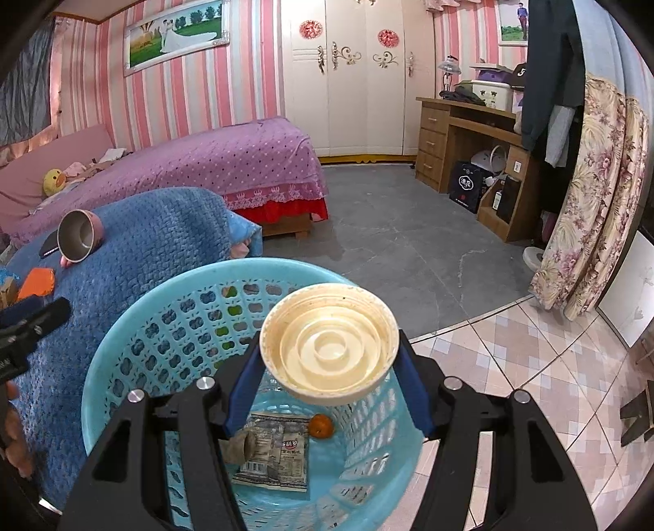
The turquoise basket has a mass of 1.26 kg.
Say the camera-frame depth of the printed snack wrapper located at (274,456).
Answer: about 26.1cm
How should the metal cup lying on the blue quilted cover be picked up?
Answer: Grip it gently by its rim or sides so that it doesn't roll away.
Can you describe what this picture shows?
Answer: A gripper holds a round cream-coloured item over a turquoise plastic basket in a bedroom with pink striped walls, a bed and a wooden desk.
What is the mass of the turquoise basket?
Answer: The turquoise basket has a mass of 1.26 kg.
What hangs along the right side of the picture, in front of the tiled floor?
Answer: A floral curtain
